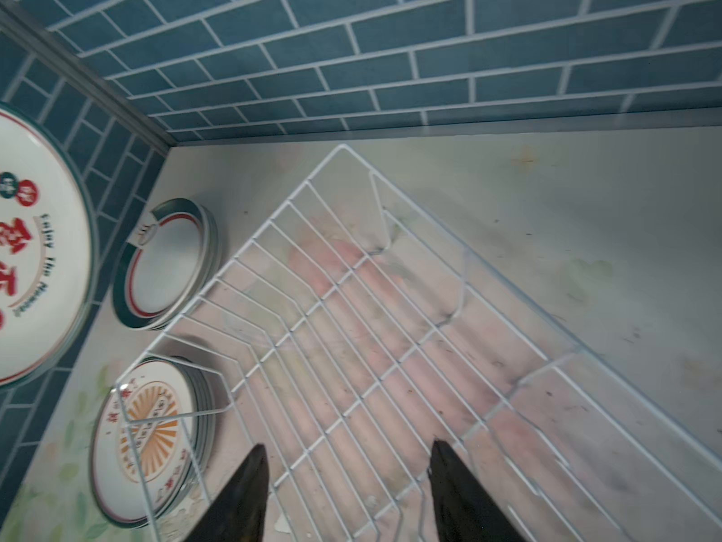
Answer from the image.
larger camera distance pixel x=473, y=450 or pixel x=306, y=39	Pixel x=306, y=39.
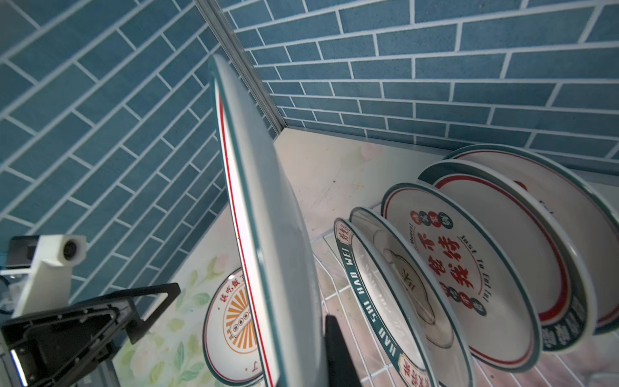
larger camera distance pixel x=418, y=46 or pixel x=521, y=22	Pixel x=418, y=46.
